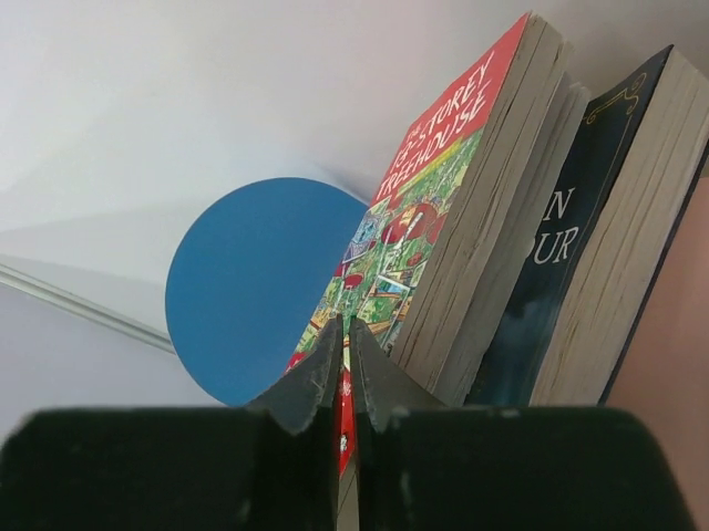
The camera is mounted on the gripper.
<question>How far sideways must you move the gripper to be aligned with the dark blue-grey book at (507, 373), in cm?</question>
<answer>5.5 centimeters to the right</answer>
